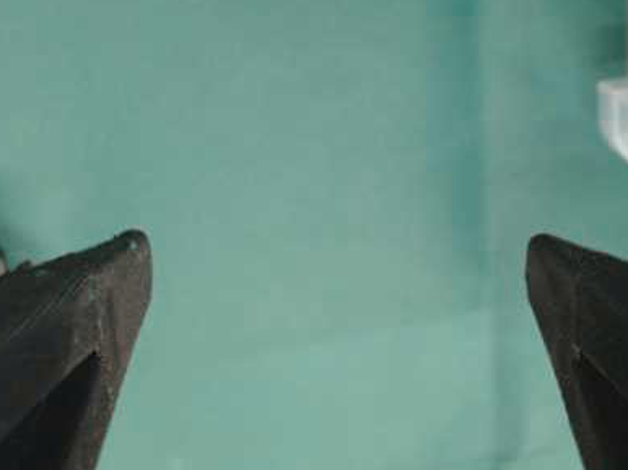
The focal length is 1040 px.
[INFO] distance from camera to the spot at pixel (46,100) (m): 0.372
[INFO] the spot at pixel (90,230) depth (m): 0.393
[INFO] Euclidean the spot at pixel (46,100)–the spot at pixel (453,145) (m): 0.153
